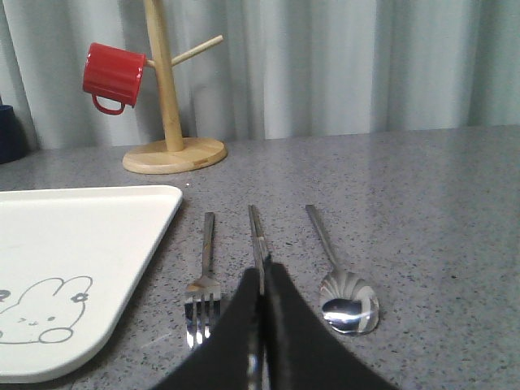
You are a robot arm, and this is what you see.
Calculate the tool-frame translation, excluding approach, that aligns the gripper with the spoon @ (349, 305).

right: 5.4 cm and down: 8.7 cm

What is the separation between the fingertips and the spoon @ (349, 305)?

approximately 15.1 cm

